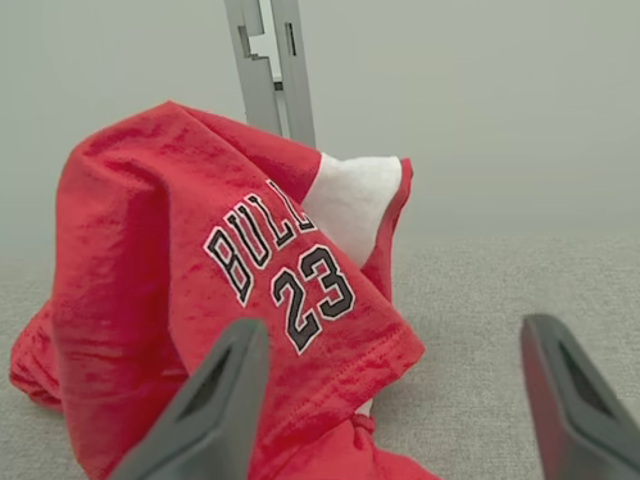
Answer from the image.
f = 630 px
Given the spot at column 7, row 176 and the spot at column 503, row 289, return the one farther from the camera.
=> the spot at column 7, row 176
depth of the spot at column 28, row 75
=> 31.7 inches
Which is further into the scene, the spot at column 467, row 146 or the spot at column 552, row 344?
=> the spot at column 467, row 146
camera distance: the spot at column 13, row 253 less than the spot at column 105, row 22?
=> no
